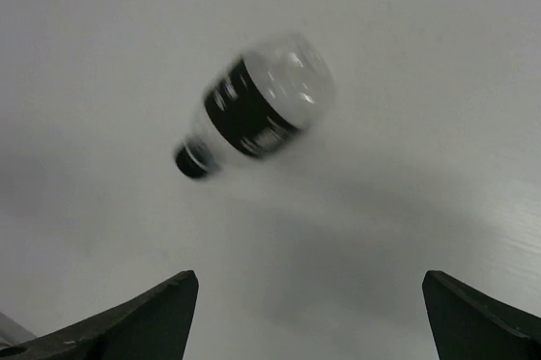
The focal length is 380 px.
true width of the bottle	6 centimetres.
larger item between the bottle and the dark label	The bottle.
